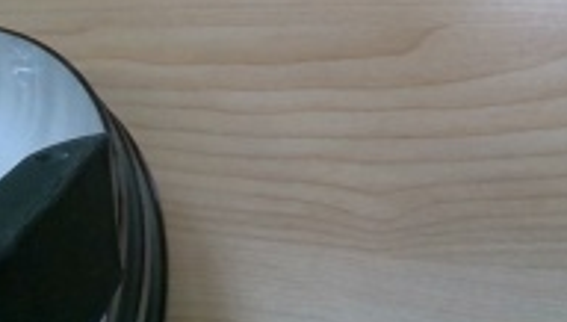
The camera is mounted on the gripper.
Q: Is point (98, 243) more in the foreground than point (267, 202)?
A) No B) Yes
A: B)
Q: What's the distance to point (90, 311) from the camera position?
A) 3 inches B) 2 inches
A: A)
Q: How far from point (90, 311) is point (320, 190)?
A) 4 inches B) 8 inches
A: A)
